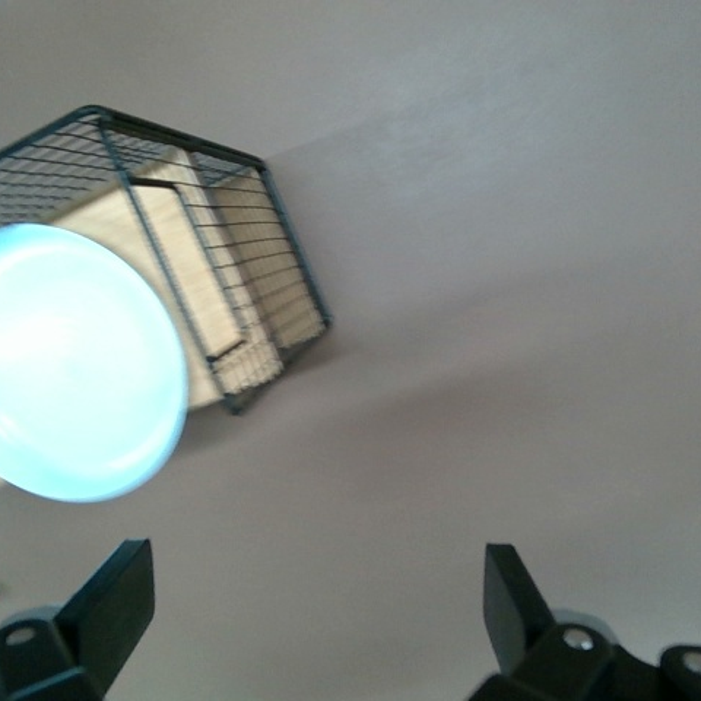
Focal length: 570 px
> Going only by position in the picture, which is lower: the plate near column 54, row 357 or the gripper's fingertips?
The gripper's fingertips.
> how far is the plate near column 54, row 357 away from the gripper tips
27.3 centimetres.
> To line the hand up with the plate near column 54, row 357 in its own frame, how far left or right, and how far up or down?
Left: 18.2 centimetres, then up: 3.4 centimetres.
